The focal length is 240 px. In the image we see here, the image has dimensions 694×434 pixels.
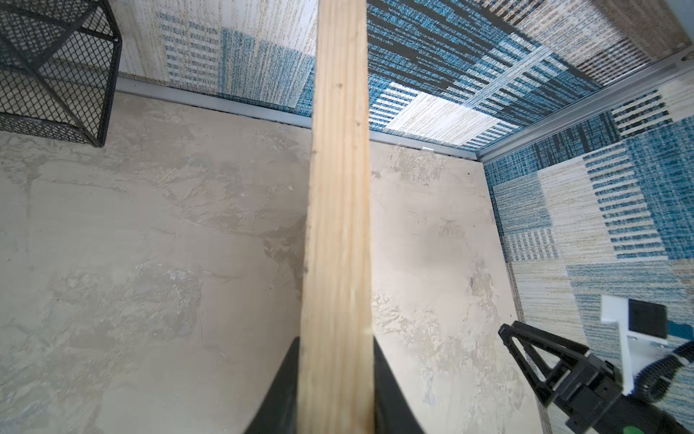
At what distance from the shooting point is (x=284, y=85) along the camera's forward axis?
407 mm

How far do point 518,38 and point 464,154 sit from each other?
31.5cm

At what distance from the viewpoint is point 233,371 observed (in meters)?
0.306

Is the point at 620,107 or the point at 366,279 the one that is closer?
the point at 366,279

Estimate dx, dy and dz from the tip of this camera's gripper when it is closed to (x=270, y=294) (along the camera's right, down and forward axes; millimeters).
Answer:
(-90, 61, 254)

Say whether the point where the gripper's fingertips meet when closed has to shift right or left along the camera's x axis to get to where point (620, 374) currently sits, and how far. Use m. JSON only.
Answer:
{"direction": "right", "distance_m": 0.301}

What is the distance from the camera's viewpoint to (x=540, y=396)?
0.278 metres

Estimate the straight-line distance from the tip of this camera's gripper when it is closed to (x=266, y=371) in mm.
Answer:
287

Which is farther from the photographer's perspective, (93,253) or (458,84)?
(458,84)

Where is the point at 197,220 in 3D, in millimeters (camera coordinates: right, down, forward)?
(-185, 13, 331)

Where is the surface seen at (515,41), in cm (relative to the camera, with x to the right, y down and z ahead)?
(28.0, -24.3, 37.4)

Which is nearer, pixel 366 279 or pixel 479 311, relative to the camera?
pixel 366 279

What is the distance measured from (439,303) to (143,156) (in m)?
0.542

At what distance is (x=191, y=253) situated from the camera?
1.045 ft

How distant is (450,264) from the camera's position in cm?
51.9

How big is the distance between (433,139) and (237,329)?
0.575 m

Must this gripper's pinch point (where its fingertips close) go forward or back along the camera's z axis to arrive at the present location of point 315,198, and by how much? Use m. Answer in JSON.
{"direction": "back", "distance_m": 0.018}

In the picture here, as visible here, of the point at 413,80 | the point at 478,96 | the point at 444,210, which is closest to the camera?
the point at 413,80

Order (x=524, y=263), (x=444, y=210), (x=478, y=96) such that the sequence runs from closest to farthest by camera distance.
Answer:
(x=478, y=96), (x=444, y=210), (x=524, y=263)

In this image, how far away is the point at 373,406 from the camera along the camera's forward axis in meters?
0.064

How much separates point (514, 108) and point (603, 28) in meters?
0.169

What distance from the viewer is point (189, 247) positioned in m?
0.319

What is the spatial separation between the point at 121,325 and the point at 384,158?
47.3 centimetres

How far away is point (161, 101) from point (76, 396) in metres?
0.339

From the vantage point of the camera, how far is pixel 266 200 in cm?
37.8

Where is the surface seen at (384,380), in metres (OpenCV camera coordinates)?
(0.014, 0.045, 0.069)

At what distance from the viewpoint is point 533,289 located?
1.997 ft
